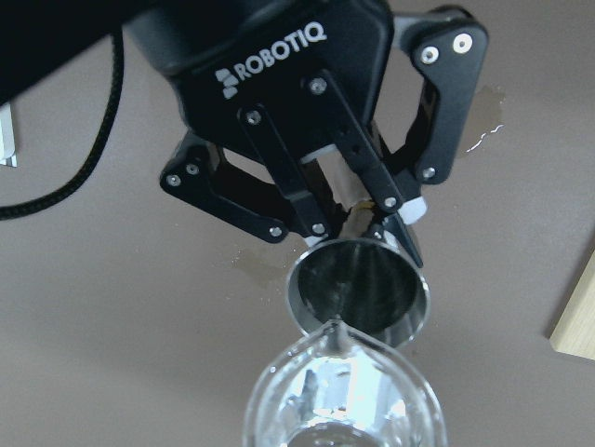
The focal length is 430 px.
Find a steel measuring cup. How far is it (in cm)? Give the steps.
Pixel: (357, 294)
Endpoints: (288, 279), (429, 299)
Apparent span = √((429 - 288)² + (299 - 279)²) = 142 px
Physical span ≈ 5.7 cm
Distance from the camera = focal length · physical span / apparent span = 430 · 5.7 / 142 = 17.3 cm
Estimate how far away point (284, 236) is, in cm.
18.9
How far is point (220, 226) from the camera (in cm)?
43.9
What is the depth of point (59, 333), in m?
0.535
